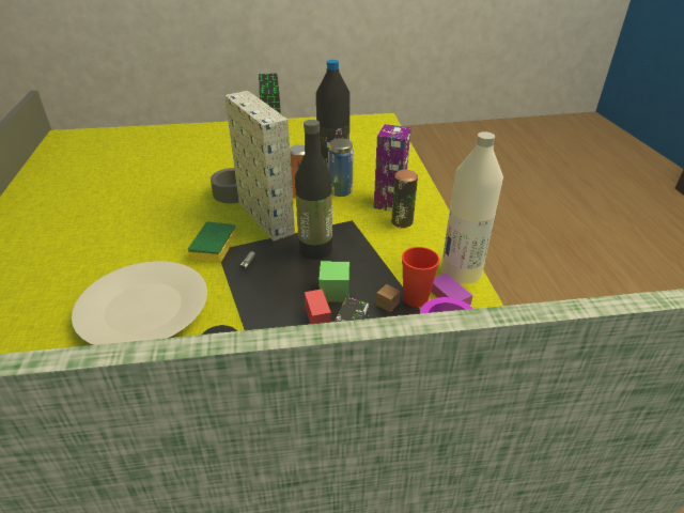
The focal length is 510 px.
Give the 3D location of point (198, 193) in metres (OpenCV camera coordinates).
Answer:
(-0.381, -0.166, 1.363)

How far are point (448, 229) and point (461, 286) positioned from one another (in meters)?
0.119

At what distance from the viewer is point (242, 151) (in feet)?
3.839

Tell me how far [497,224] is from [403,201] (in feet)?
5.688

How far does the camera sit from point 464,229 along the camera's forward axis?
0.998m

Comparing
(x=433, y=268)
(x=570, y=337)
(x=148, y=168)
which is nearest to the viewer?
(x=570, y=337)

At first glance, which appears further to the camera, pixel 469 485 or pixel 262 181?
pixel 262 181

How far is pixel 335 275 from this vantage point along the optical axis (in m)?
1.002

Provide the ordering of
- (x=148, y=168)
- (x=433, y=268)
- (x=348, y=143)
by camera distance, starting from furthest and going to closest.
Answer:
(x=148, y=168)
(x=348, y=143)
(x=433, y=268)

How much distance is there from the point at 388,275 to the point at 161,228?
56.0cm

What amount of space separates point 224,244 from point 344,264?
0.287 metres

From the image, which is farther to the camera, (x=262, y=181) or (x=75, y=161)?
(x=75, y=161)

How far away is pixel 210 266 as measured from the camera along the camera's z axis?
1.118m

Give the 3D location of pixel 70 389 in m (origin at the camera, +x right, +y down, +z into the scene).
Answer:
(-0.181, 0.088, 0.342)

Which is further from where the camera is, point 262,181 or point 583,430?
point 262,181

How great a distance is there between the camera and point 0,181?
1.356 meters

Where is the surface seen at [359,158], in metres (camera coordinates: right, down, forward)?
(0.052, -0.291, 1.530)

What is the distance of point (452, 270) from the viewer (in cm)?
106.7

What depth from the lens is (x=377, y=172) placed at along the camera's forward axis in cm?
124.4

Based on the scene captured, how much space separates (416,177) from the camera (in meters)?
1.166

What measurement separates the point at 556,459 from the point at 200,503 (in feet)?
1.083

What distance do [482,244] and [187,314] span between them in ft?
1.933

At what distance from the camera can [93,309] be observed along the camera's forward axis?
99.4cm
